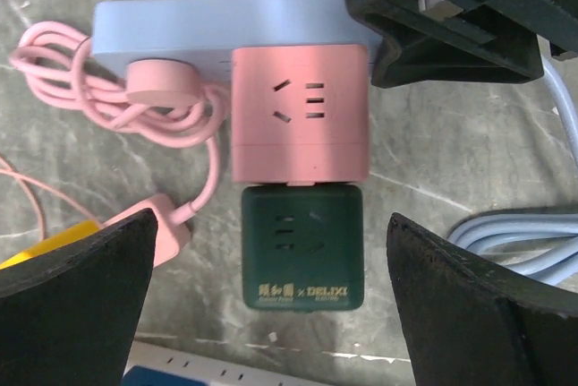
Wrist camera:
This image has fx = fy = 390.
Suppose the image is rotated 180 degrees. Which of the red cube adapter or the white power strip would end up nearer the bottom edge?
the red cube adapter
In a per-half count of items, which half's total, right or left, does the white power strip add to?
left
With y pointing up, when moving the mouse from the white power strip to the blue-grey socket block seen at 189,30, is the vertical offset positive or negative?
positive
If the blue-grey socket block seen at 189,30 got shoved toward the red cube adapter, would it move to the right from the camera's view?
yes
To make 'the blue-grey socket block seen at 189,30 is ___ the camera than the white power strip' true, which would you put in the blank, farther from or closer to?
closer to
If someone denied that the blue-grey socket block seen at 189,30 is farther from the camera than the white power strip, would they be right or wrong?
right
